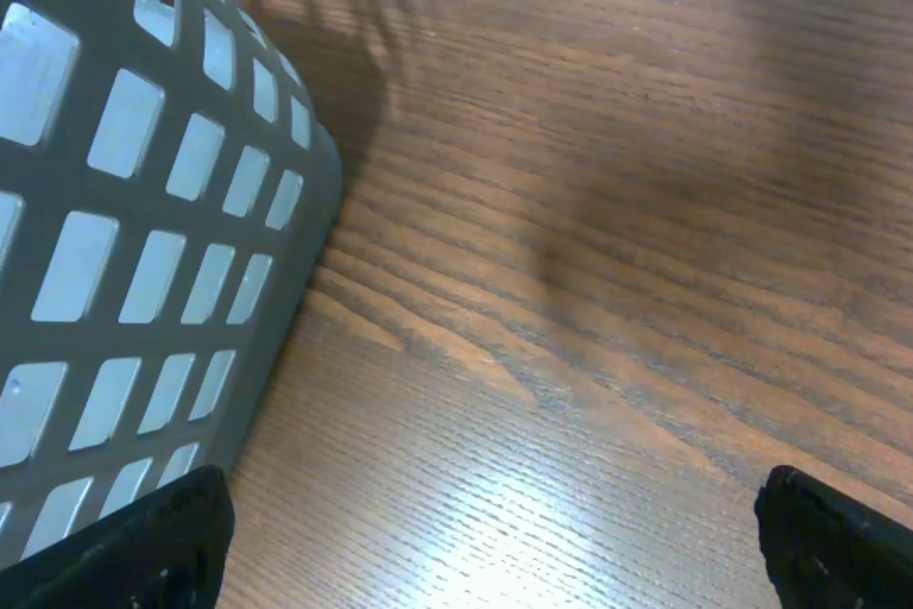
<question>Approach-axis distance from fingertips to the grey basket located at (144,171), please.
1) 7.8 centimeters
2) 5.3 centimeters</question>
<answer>2) 5.3 centimeters</answer>
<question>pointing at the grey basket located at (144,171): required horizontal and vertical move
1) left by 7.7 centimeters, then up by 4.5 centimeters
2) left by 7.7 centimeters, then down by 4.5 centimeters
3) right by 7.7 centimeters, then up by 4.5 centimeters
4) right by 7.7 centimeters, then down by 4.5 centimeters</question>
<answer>1) left by 7.7 centimeters, then up by 4.5 centimeters</answer>
